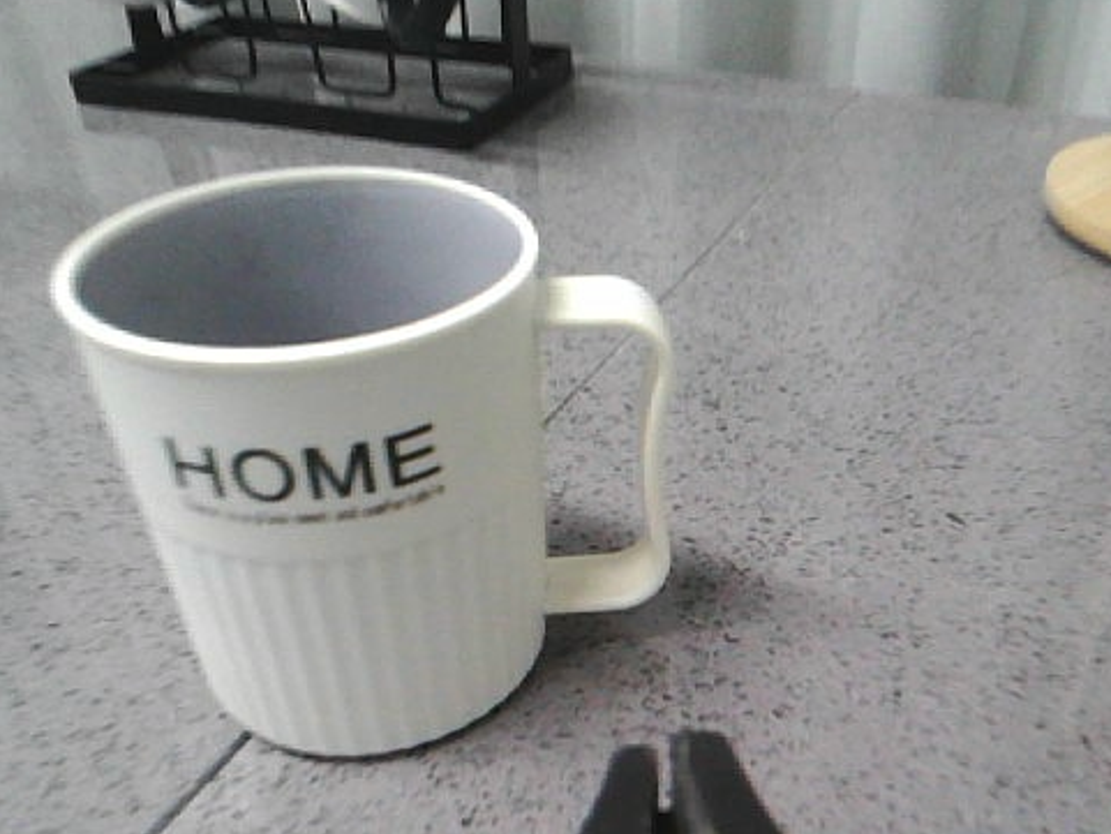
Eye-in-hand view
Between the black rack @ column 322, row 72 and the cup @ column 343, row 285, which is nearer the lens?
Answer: cup
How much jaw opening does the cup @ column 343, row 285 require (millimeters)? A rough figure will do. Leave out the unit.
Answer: 100
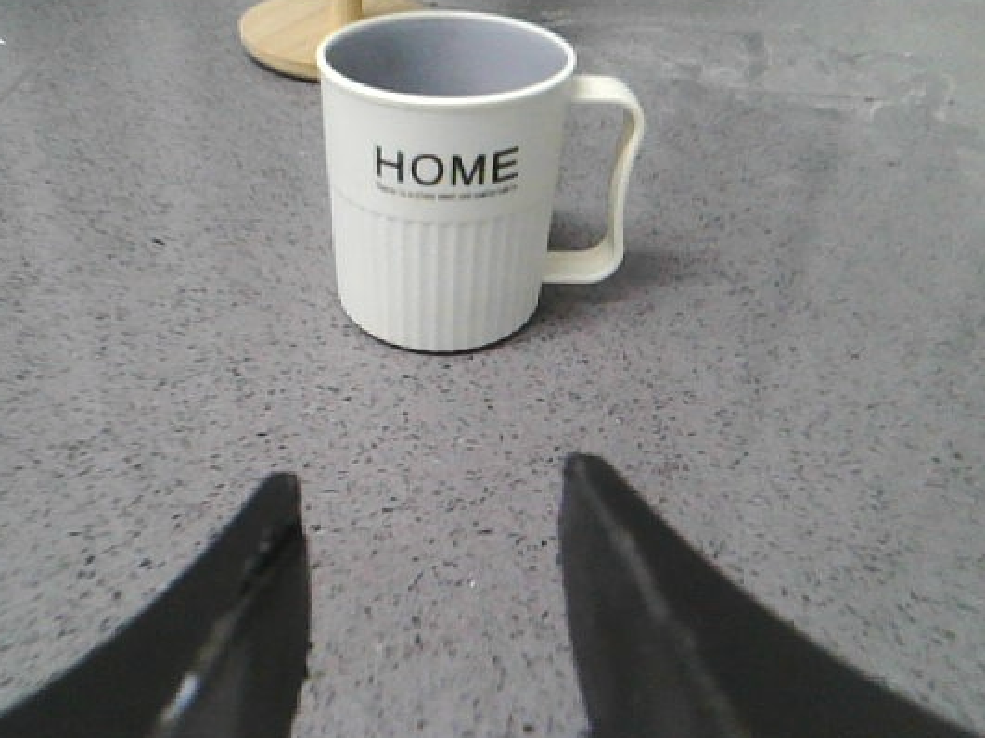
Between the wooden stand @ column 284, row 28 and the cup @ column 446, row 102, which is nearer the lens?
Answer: cup
